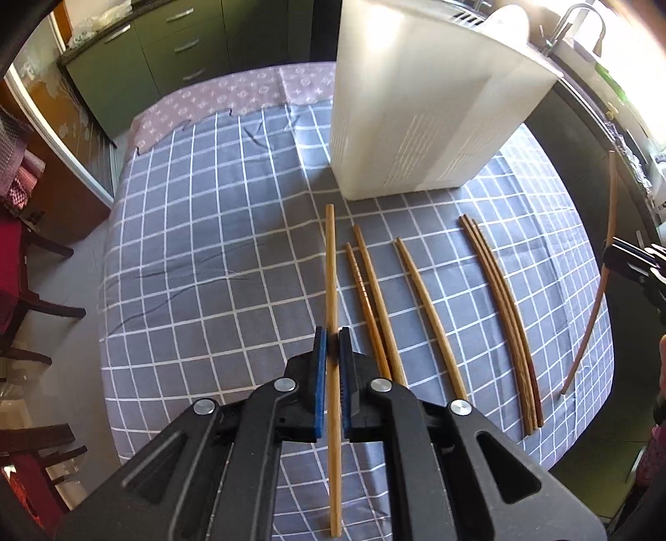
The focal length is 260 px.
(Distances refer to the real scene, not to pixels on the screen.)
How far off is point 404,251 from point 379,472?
6.77 inches

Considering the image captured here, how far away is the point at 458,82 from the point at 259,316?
0.622 feet

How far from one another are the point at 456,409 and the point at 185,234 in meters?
0.21

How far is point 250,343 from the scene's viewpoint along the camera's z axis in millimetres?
166

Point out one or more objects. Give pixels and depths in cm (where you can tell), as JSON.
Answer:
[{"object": "grey-blue checked tablecloth", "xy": [208, 271], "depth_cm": 17.8}, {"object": "darker chopstick", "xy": [600, 300]}, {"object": "pale wooden chopstick", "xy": [331, 266]}, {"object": "white utensil holder", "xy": [416, 125], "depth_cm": 12.5}]

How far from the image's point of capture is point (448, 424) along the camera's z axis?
6.2 centimetres

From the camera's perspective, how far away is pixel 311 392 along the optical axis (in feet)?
0.26

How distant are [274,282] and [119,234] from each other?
165 millimetres

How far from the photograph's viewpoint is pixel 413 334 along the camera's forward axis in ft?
0.58

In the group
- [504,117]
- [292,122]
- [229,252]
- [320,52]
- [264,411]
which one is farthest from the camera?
[320,52]

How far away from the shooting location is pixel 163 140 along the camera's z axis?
21.4 cm

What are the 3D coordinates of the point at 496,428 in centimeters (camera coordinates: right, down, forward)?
(4.9, 4.6, 5.3)

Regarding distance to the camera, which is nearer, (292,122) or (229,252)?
(229,252)

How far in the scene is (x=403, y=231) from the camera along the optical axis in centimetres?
20.1

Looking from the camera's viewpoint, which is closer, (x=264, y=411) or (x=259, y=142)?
(x=264, y=411)

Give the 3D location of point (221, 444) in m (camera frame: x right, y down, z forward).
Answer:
(-0.034, 0.053, 0.061)

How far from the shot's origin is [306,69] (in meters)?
0.27

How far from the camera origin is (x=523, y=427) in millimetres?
157
